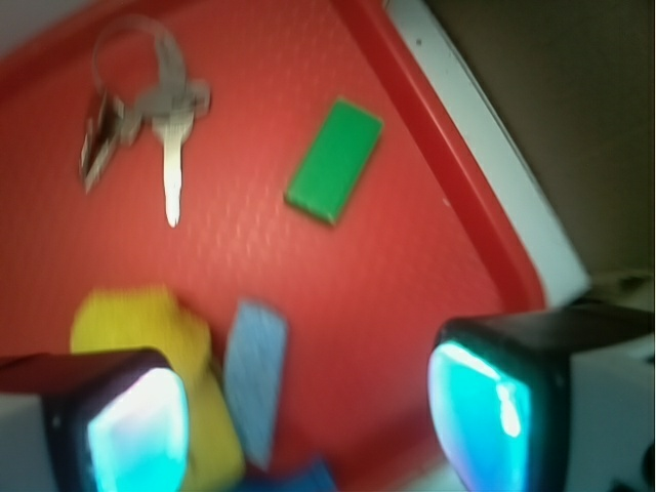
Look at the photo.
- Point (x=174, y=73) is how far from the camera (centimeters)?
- Maybe 21.4 centimeters.
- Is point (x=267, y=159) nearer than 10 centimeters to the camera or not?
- No.
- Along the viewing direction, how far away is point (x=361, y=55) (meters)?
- Depth: 0.223 meters.
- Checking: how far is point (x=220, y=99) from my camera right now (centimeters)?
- That's 21.5 centimeters.
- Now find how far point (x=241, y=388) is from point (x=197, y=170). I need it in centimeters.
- About 13.3 centimeters apart.
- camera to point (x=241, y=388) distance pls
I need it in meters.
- Roughly 0.186 meters from the viewpoint.
